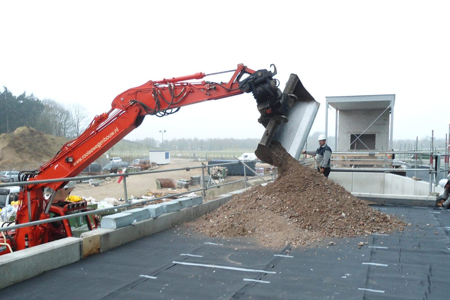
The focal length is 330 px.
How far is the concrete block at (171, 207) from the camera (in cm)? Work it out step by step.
Edge pixels: (163, 207), (180, 204)
Real size ≈ 34.4 cm
Apparent size = √((180 - 163)² + (207 - 204)²) = 17 px
Distance from the camera = focal length × real size / apparent size = 330 × 34.4 / 17 = 667.8 cm
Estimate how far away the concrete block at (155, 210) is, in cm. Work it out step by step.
Edge pixels: (150, 216), (163, 208)
Real size ≈ 28.4 cm
Apparent size = √((163 - 150)² + (216 - 208)²) = 15 px
Distance from the camera = focal length × real size / apparent size = 330 × 28.4 / 15 = 624.8 cm
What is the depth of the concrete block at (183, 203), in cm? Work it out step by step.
Edge pixels: (173, 200), (192, 205)
Real size ≈ 41.5 cm
Apparent size = √((192 - 173)² + (205 - 200)²) = 20 px
Distance from the camera = focal length × real size / apparent size = 330 × 41.5 / 20 = 684.8 cm
